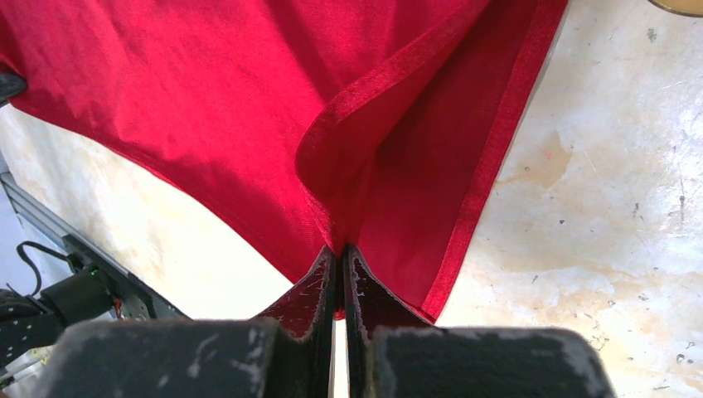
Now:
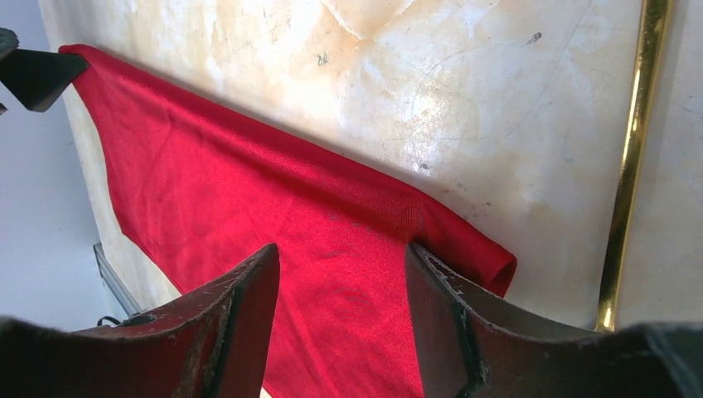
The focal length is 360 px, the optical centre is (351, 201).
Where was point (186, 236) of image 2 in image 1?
[114, 57]
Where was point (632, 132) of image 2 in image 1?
out of view
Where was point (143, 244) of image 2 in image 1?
[59, 115]
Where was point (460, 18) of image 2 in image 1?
out of view
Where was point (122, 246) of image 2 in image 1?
[34, 148]
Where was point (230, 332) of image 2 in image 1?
on the gripper
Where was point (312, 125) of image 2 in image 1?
out of view
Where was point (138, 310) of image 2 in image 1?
[69, 231]
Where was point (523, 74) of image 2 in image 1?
out of view
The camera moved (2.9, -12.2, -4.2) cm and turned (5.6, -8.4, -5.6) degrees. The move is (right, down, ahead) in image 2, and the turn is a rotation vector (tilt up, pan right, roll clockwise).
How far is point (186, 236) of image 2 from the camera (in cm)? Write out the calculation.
Match in image 1: (114, 57)
Lens distortion: small
With the camera's turn undone = (114, 57) rotated by (-5.6, 8.4, 5.6) degrees = (201, 88)
Parallax in y = 88 - 236 = -148 px
Pixels from centre = 88 - 201 = -113 px
Depth = (focal length * move down - pixels from centre * move ahead) / parallax = (360 * (-12.2) - (-113) * (-4.2)) / (-148) = (-4392 - 474.6) / (-148) = -4866.6 / (-148) = 32.9 cm
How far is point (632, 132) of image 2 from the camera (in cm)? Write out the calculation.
Match in image 1: out of view, so can't triangulate
Depth: about 9.0 cm
